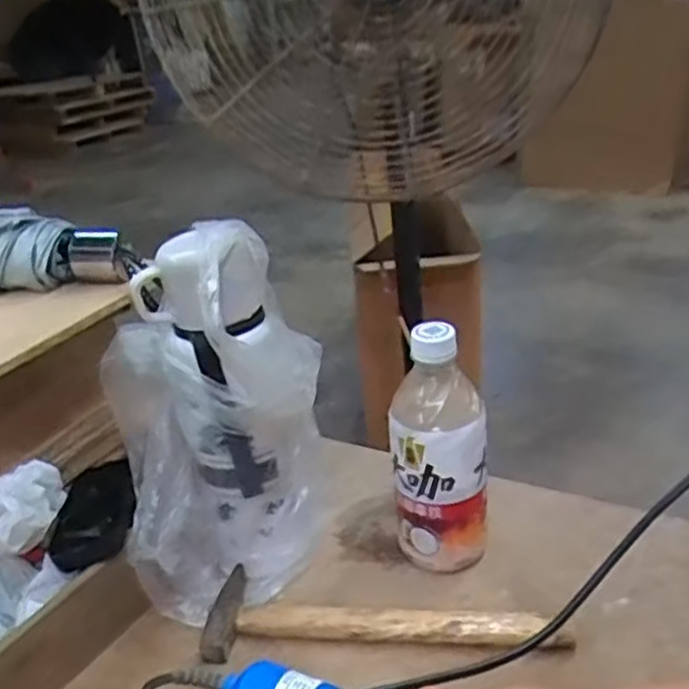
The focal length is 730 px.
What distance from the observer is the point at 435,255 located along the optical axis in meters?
1.325

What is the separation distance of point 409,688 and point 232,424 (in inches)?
7.65

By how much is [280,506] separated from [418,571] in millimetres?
115

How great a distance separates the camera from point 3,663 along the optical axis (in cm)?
45.0

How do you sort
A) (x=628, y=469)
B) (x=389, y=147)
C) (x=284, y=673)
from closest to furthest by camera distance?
(x=284, y=673) < (x=389, y=147) < (x=628, y=469)

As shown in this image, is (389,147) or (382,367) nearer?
(389,147)

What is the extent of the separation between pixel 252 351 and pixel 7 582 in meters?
0.243

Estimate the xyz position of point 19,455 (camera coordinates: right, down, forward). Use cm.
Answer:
(-24.2, 8.2, 54.8)

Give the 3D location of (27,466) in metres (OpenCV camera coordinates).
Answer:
(-0.230, 0.088, 0.532)

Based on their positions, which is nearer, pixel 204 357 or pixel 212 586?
pixel 204 357

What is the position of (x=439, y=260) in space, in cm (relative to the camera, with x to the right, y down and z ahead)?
(17.2, -15.2, 132.6)

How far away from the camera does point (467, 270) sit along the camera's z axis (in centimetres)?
136.2

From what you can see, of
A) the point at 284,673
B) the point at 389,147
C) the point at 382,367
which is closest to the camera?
the point at 284,673

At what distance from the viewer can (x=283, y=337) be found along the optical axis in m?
0.509

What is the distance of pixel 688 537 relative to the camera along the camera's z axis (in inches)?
21.50

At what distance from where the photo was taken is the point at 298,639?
49.9 cm

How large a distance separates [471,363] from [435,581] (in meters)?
1.069

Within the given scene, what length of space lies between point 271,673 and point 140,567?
112mm

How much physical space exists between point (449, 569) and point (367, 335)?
0.983 metres

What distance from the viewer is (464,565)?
1.765 ft

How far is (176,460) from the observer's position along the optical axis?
1.713ft

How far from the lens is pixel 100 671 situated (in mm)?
499
